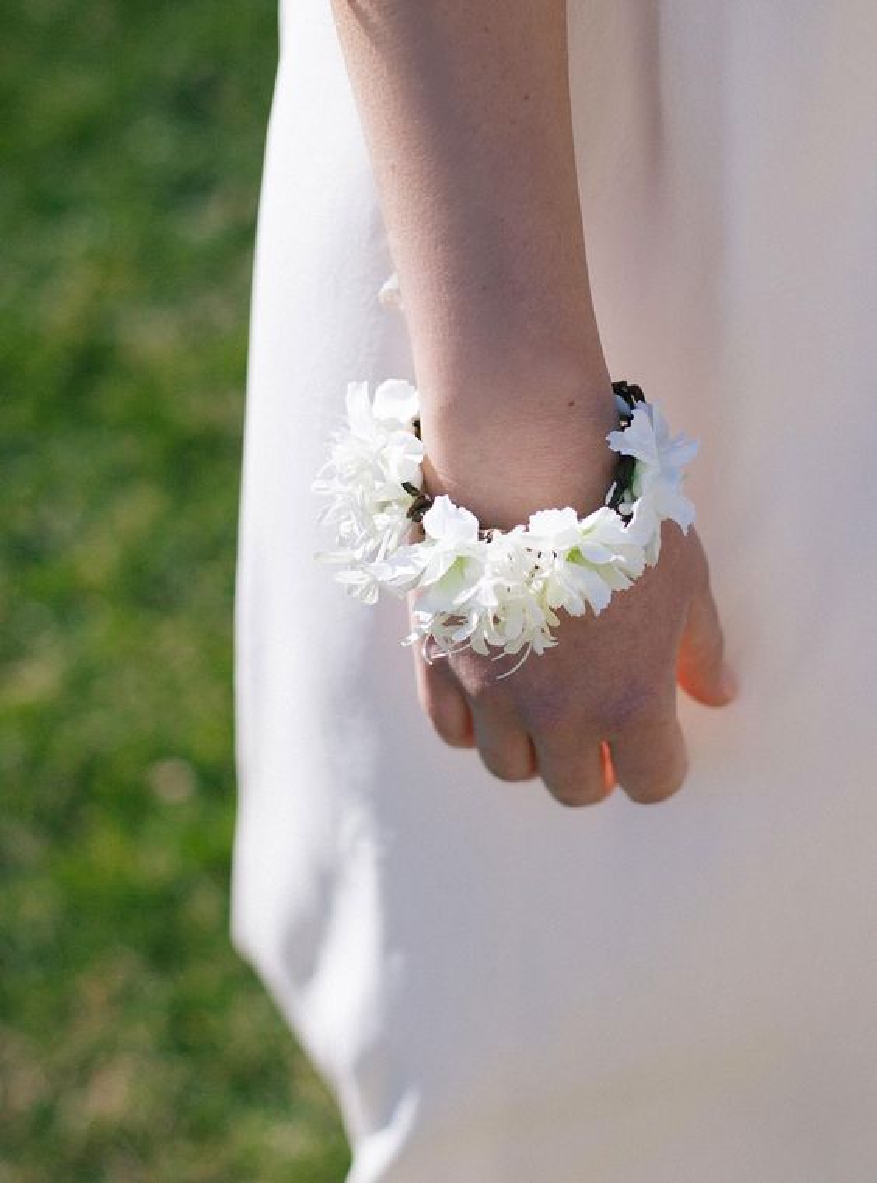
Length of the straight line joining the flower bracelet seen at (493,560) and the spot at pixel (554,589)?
Approximately 20 mm

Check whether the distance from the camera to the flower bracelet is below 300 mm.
No

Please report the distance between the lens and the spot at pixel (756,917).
Approximately 815 mm

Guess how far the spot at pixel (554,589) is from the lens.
Approximately 717 mm

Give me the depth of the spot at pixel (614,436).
Approximately 723 mm

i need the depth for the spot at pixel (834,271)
Approximately 750 mm

